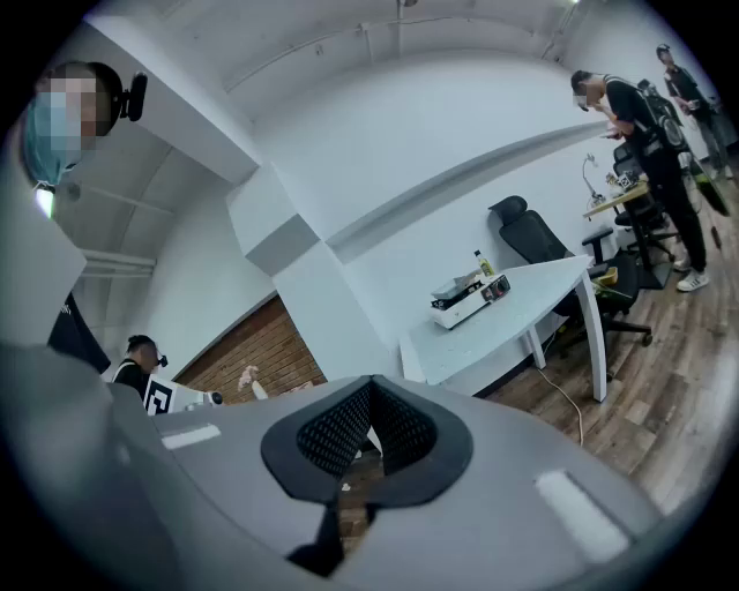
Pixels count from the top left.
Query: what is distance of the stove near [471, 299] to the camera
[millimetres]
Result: 617 mm
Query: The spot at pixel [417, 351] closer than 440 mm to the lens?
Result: no
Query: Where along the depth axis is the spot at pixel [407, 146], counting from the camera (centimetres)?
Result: 90.7 cm
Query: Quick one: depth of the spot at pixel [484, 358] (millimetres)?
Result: 371 mm
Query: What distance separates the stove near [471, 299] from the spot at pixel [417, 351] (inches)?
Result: 11.4 in
